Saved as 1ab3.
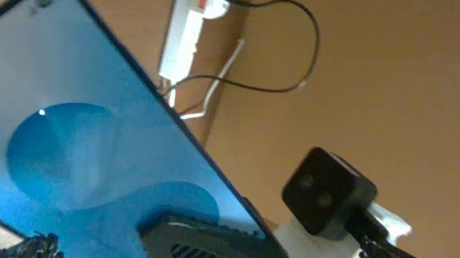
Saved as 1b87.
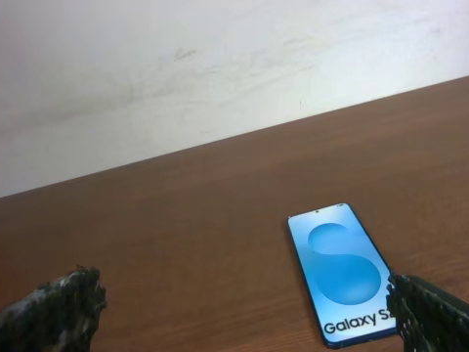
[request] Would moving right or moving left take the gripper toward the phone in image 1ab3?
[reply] left
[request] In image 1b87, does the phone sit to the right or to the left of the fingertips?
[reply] right
